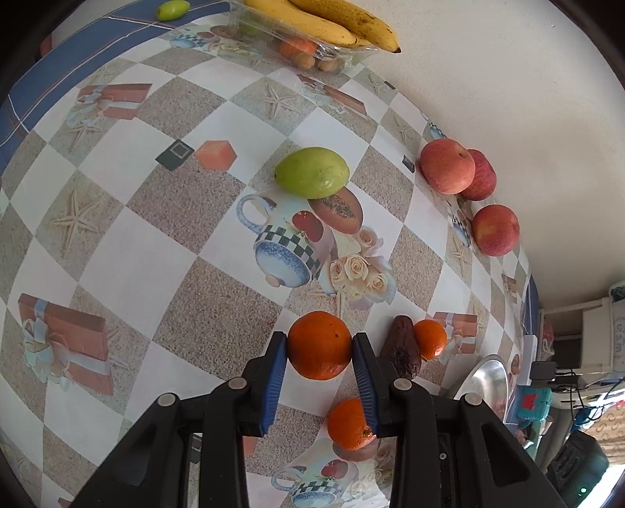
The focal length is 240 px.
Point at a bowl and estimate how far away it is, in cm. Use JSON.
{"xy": [487, 380], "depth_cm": 26.4}
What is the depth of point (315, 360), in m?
0.111
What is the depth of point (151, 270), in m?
0.126
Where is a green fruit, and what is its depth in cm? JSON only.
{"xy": [315, 172], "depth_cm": 15.2}
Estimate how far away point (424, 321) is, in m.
0.195
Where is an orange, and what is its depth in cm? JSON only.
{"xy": [320, 339], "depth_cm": 11.2}
